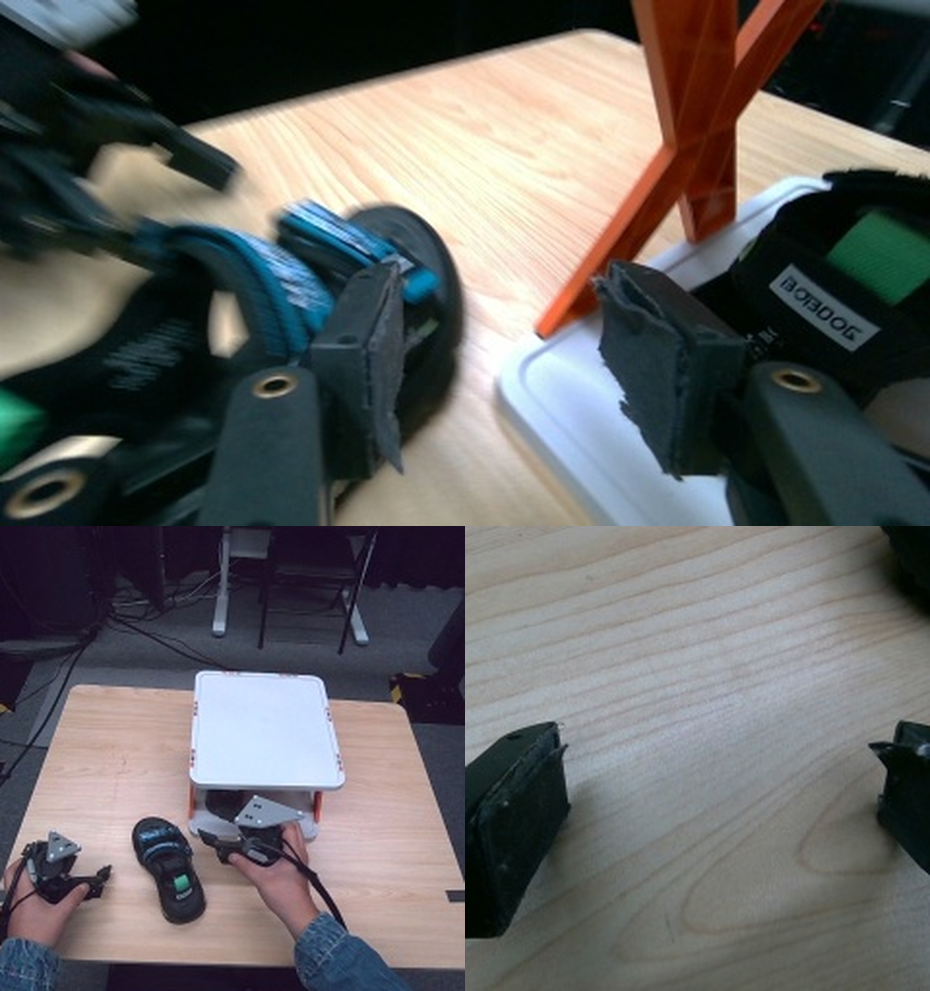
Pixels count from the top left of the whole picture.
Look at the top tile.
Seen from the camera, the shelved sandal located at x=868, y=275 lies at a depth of 12.1 cm.
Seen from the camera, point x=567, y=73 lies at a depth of 43.7 cm.
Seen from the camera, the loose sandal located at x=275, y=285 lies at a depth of 13.0 cm.
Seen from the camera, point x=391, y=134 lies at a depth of 35.0 cm.
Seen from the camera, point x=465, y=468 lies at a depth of 17.3 cm.
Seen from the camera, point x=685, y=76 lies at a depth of 15.0 cm.
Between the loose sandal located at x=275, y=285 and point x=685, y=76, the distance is 13.9 cm.
